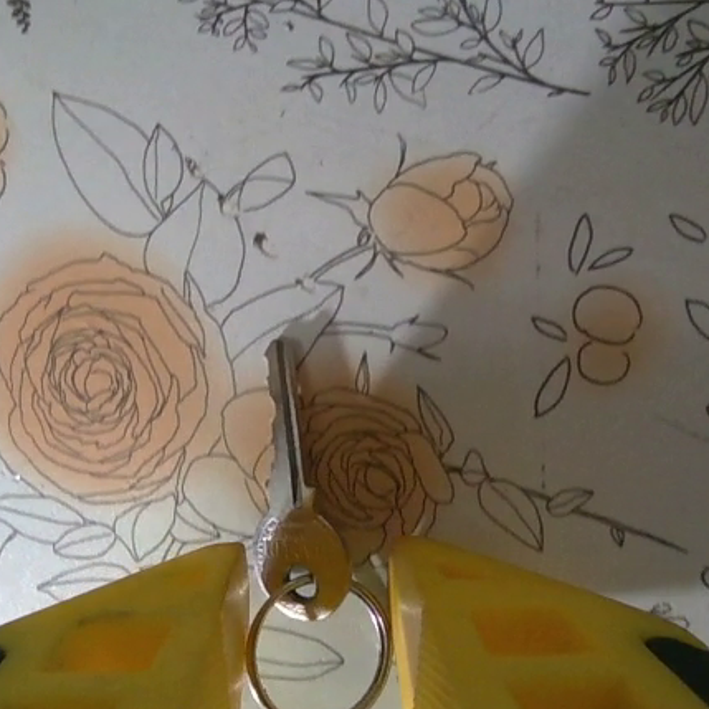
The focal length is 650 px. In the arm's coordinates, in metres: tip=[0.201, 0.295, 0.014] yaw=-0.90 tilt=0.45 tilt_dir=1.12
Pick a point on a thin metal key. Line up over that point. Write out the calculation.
Thin metal key: at (296, 544)
Where the gripper would land: (322, 575)
Offset right in the picture ≈ -0.002 m
Offset up in the picture ≈ 0.005 m
Picture right, in the arm's axes = (cos(yaw), sin(yaw)) = (cos(-0.90), sin(-0.90)) = (0.622, -0.783)
Picture up, in the arm's axes = (-sin(yaw), cos(yaw)) = (0.783, 0.622)
Move = offset right · picture right + offset up · picture up = -0.002 · (0.622, -0.783) + 0.005 · (0.783, 0.622) = (0.003, 0.005) m
Target = tip + move = (0.201, 0.295) + (0.003, 0.005) = (0.204, 0.300) m
Distance to move = √(0.003² + 0.005²) = 0.006 m
Lined up before moving (within 0.02 m)? 0.006 < 0.02, so yes
